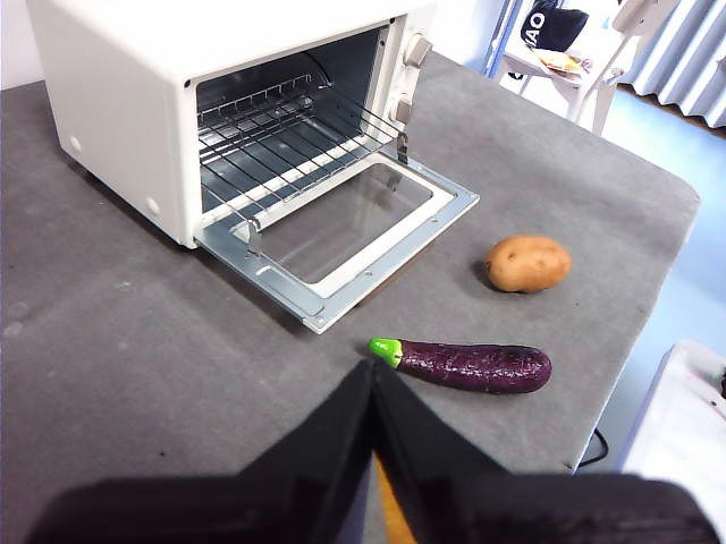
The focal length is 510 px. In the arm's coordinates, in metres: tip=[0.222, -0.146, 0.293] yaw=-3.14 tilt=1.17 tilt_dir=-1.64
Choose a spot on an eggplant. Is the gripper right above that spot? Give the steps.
Eggplant: pixel (488, 368)
Going straight down, the gripper lands: below the picture
Offset right in the picture ≈ 0.145 m
Offset up in the picture ≈ 0.205 m
Picture right, in the arm's axes = (cos(yaw), sin(yaw)) = (cos(-3.14), sin(-3.14)) = (-1.000, -0.002)
Picture up, in the arm's axes = (-sin(yaw), cos(yaw)) = (0.002, -1.000)
Move = offset right × picture right + offset up × picture up = 0.145 × (-1.000, -0.002) + 0.205 × (0.002, -1.000) = (-0.145, -0.205) m
Target = tip + move = (0.222, -0.146) + (-0.145, -0.205) = (0.077, -0.351) m
Distance to move = √((-0.145)² + (-0.205)²) = 0.251 m
Lined up (within 0.02 m)? 0.251 ≥ 0.02, so no
